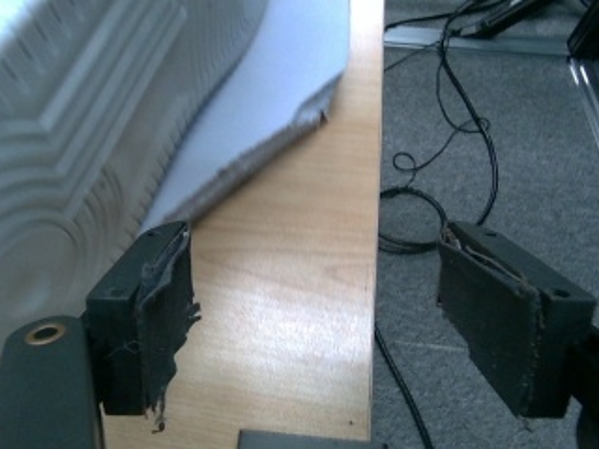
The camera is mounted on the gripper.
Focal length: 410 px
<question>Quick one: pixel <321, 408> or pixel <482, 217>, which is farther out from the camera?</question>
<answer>pixel <482, 217></answer>
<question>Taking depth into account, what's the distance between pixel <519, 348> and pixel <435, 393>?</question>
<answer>around 30.6 inches</answer>
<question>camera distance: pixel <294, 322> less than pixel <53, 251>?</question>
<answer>no</answer>
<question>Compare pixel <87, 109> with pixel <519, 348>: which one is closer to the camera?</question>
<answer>pixel <519, 348></answer>
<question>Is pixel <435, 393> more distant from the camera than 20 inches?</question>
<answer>yes</answer>
